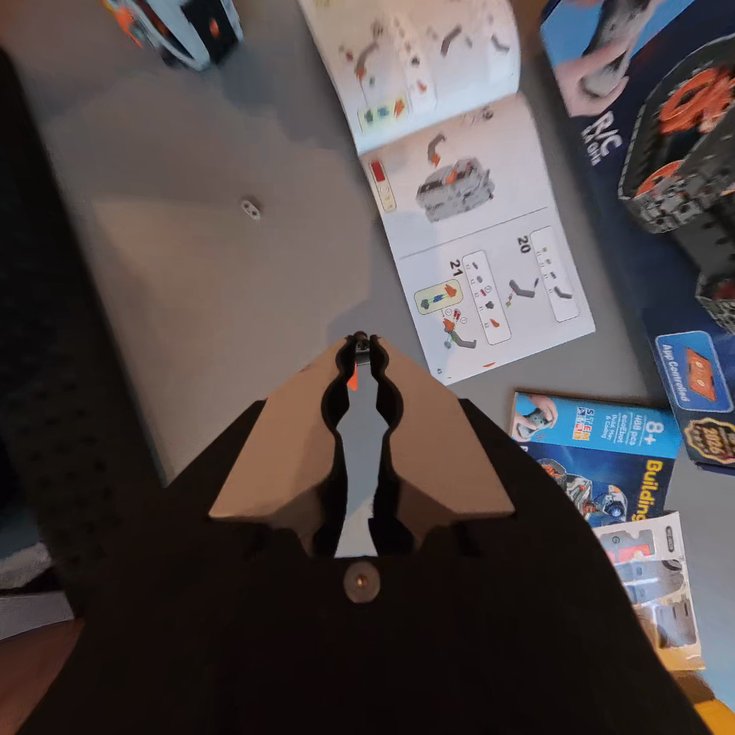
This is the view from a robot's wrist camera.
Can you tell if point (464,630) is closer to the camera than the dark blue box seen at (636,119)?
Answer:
yes
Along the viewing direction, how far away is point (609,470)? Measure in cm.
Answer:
23.9 cm
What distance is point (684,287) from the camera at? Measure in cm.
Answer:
18.5 cm
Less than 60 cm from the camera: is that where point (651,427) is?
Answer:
yes
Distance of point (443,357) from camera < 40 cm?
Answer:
yes
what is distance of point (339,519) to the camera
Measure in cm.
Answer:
25.0 cm
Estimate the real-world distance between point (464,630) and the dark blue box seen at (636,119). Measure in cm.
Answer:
26.5 cm
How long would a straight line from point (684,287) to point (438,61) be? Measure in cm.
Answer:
21.4 cm
